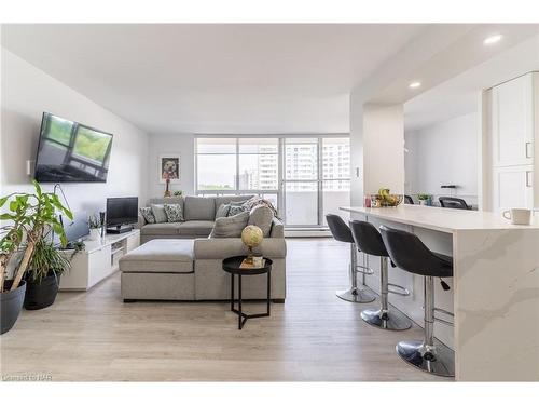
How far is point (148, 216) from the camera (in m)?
5.19
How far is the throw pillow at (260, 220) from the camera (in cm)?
277.0
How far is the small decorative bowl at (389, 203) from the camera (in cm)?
297.1
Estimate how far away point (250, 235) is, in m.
2.40
